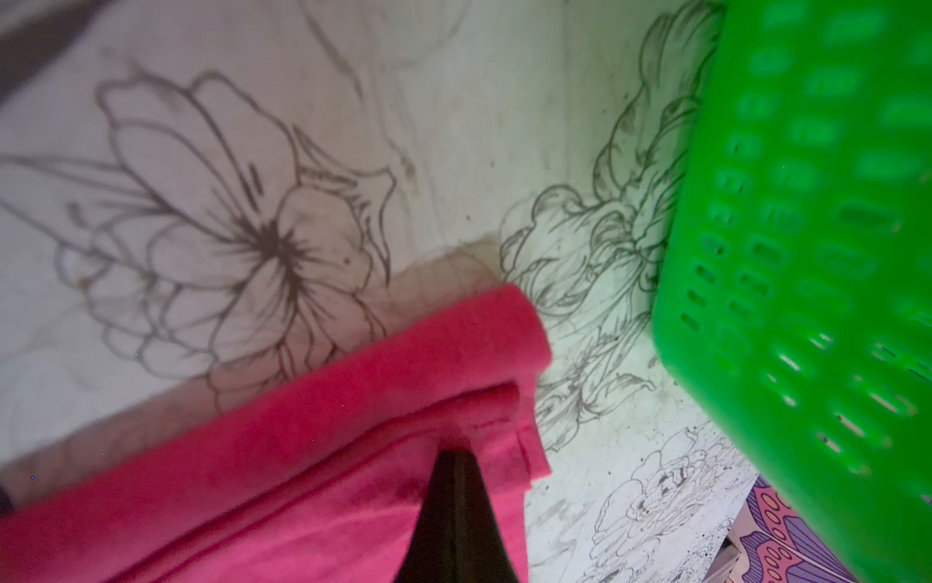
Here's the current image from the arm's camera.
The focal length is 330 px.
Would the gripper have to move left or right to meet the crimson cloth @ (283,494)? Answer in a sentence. To bring the tool in line with the crimson cloth, nudge it left.
